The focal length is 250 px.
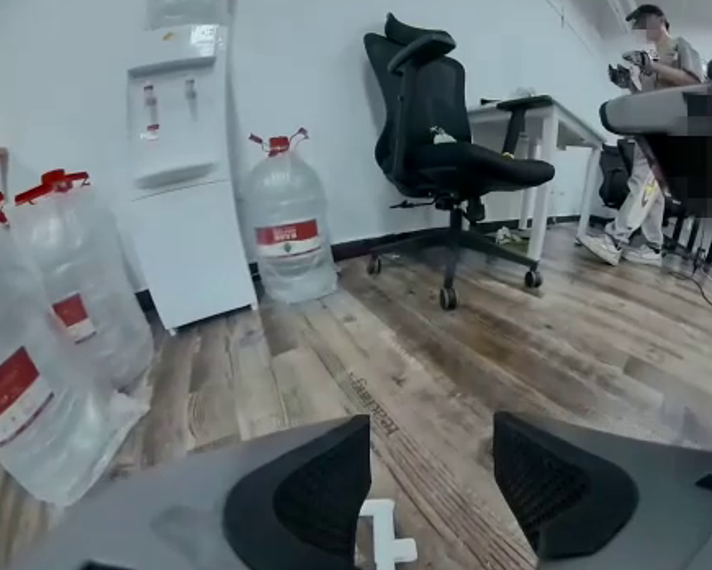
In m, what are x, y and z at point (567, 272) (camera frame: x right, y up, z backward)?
(0.903, 0.066, -0.821)

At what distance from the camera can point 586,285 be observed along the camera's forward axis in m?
0.692

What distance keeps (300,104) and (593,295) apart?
51.76 inches

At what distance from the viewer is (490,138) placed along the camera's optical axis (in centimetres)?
117.3

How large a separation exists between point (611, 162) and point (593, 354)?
2878mm

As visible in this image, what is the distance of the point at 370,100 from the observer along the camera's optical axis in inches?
37.50

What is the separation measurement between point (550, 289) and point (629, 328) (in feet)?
1.025

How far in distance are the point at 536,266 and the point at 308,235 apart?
782 mm

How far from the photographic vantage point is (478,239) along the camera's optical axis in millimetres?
841

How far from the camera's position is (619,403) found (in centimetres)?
25.9

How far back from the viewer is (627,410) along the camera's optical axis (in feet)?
0.786

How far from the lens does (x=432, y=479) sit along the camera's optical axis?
0.269 meters

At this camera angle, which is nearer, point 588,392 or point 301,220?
point 588,392

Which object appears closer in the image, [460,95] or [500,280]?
[500,280]

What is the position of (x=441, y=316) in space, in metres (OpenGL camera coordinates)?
(0.228, -0.087, -0.640)

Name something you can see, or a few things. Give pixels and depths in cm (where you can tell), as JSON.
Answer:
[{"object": "white dispenser", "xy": [187, 189]}, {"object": "black office chair", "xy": [447, 154], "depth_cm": 55.9}]

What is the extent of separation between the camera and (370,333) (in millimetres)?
614

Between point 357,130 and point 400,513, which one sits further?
point 357,130
